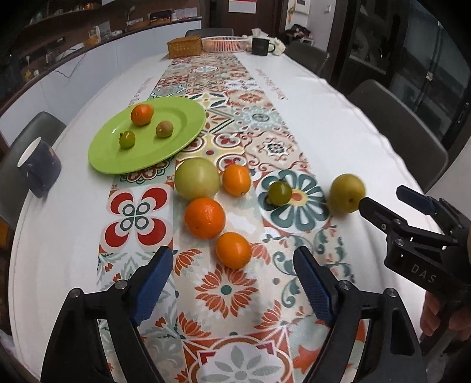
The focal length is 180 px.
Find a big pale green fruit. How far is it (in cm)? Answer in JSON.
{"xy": [197, 177], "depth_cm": 17.4}
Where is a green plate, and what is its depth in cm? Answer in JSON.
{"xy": [185, 113], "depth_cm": 29.1}
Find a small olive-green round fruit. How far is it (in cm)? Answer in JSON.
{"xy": [126, 137], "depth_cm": 23.4}
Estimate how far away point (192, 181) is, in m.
0.173
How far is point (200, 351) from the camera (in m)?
0.119
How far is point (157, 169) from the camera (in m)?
0.232
